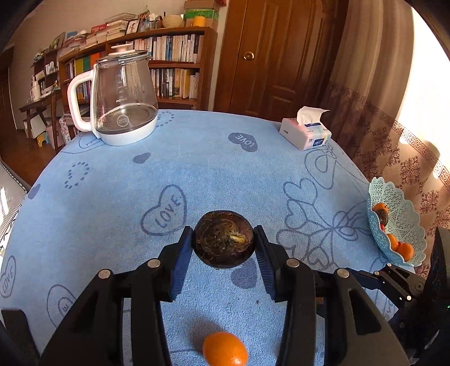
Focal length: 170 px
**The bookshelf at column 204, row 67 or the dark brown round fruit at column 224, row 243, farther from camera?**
bookshelf

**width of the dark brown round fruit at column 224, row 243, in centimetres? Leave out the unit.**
3.9

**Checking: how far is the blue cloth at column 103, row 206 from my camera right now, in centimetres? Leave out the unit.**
19.9

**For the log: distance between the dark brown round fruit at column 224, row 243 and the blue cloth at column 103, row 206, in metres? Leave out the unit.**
0.194

